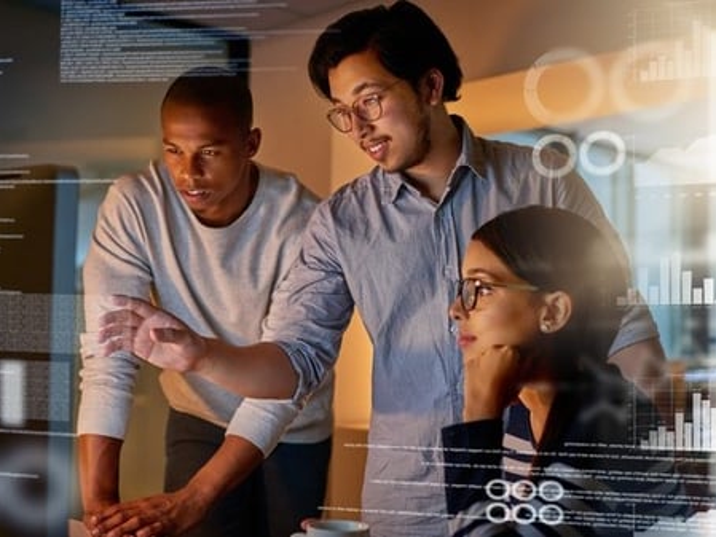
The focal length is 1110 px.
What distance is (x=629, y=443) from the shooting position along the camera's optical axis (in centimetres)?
139

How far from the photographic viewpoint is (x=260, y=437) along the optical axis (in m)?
1.55

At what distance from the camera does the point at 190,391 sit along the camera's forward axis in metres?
1.57

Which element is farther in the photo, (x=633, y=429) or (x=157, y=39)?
(x=157, y=39)

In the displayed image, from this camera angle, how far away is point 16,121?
1.70 m

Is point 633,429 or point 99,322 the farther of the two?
point 99,322

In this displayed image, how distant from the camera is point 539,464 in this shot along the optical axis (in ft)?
4.68

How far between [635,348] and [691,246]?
0.48 ft

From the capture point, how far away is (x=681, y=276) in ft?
4.51

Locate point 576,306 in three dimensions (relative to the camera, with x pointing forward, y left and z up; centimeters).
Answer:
(140, -28, -5)

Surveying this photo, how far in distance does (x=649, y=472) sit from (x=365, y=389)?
1.26 feet

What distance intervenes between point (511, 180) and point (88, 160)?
63 centimetres

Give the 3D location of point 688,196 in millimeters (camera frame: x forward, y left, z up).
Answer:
(1375, -414, 90)

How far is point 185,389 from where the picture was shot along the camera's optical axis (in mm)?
1570

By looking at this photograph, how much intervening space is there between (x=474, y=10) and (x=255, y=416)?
627 mm

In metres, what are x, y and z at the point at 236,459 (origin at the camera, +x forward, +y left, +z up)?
(1.56, 0.17, -0.27)

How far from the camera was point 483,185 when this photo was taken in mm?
1450

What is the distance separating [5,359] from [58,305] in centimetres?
13

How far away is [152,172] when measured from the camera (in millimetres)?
1602

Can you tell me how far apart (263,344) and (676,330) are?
0.55 metres
